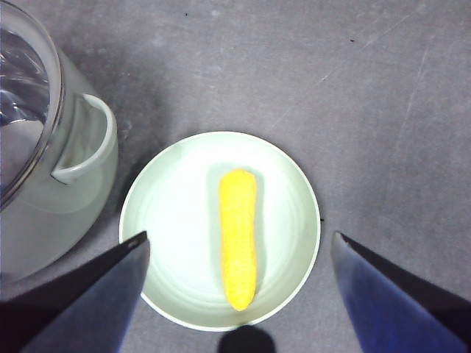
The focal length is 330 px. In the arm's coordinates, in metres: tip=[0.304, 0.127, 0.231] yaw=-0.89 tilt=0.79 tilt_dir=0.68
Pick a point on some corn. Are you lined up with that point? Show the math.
Corn: at (239, 239)
Spot straight below the gripper: (238, 287)
Gap right in the picture ≈ 0.001 m
Gap up in the picture ≈ 0.042 m
Picture right, in the arm's axes = (cos(yaw), sin(yaw)) = (cos(-0.89), sin(-0.89)) = (0.629, -0.777)
Picture up, in the arm's axes = (-sin(yaw), cos(yaw)) = (0.777, 0.629)
Move = gap right × picture right + gap up × picture up = 0.001 × (0.629, -0.777) + 0.042 × (0.777, 0.629) = (0.033, 0.026) m
New position = tip + move = (0.304, 0.127) + (0.033, 0.026) = (0.337, 0.153) m
Distance to move = √(0.033² + 0.026²) = 0.042 m
Lined up (within 0.02 m)? 0.042 ≥ 0.02, so no
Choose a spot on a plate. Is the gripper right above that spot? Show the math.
Plate: at (169, 220)
Spot straight below the gripper: (238, 287)
Gap right in the picture ≈ -0.075 m
Gap up in the picture ≈ 0.070 m
Picture right, in the arm's axes = (cos(yaw), sin(yaw)) = (cos(-0.89), sin(-0.89)) = (0.629, -0.777)
Picture up, in the arm's axes = (-sin(yaw), cos(yaw)) = (0.777, 0.629)
Move = gap right × picture right + gap up × picture up = -0.075 × (0.629, -0.777) + 0.070 × (0.777, 0.629) = (0.007, 0.102) m
New position = tip + move = (0.304, 0.127) + (0.007, 0.102) = (0.311, 0.229) m
Distance to move = √(0.007² + 0.102²) = 0.102 m
Lined up (within 0.02 m)? 0.102 ≥ 0.02, so no
